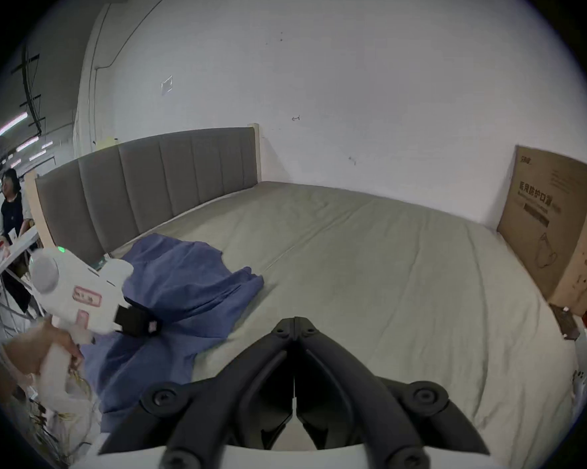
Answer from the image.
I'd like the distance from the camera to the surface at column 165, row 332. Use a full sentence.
The range from the camera to the surface at column 165, row 332 is 24.1 centimetres.
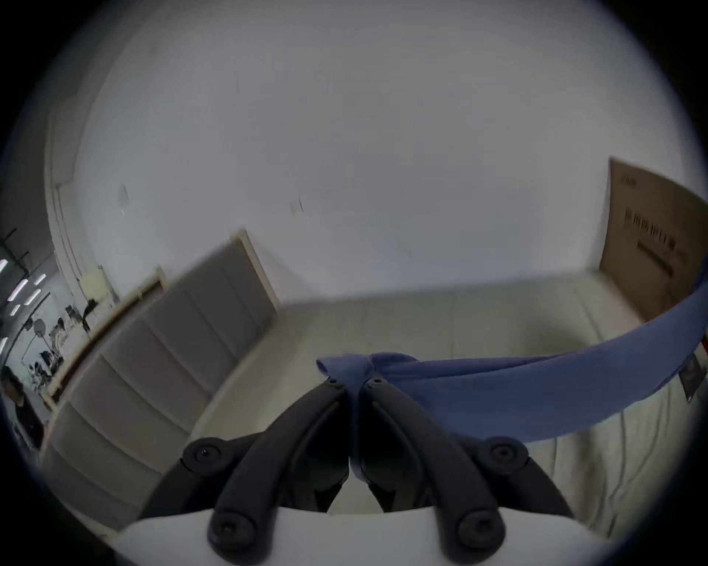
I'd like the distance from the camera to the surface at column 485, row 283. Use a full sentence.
The range from the camera to the surface at column 485, row 283 is 65.9 centimetres.
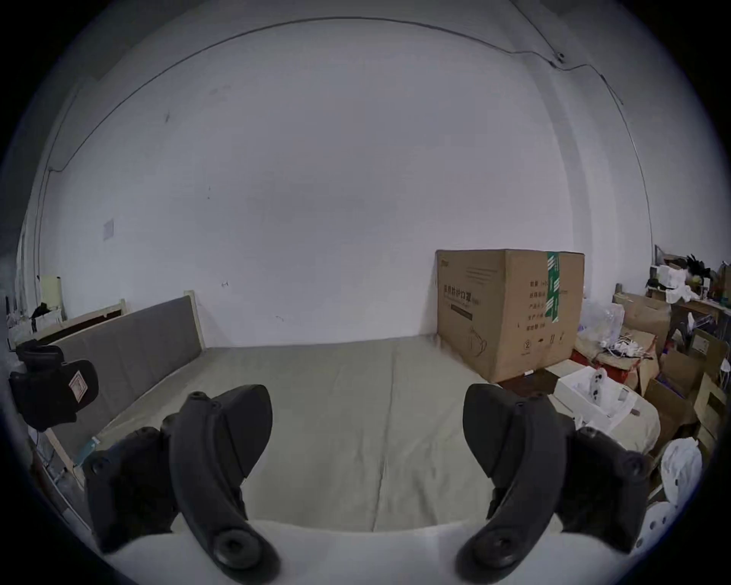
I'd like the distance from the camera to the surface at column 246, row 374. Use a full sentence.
The range from the camera to the surface at column 246, row 374 is 83.9 centimetres.
